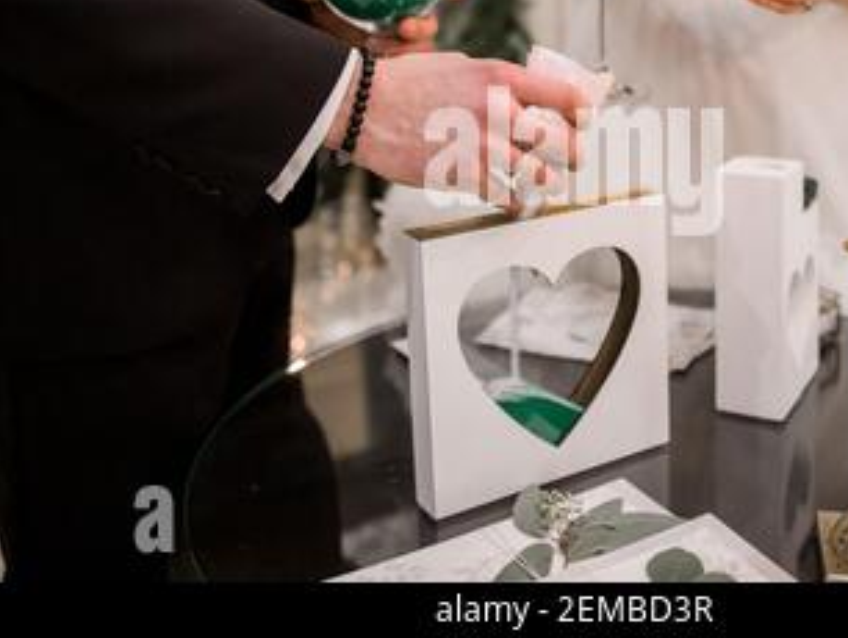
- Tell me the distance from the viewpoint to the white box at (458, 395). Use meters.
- Approximately 1.242 meters
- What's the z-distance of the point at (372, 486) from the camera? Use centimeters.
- Approximately 130.1 centimeters
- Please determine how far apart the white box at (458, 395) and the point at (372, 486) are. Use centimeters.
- Approximately 11.3 centimeters
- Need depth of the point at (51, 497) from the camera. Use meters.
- Approximately 1.419 meters
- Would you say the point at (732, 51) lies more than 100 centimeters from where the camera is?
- Yes
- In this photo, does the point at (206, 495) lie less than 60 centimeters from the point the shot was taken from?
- No
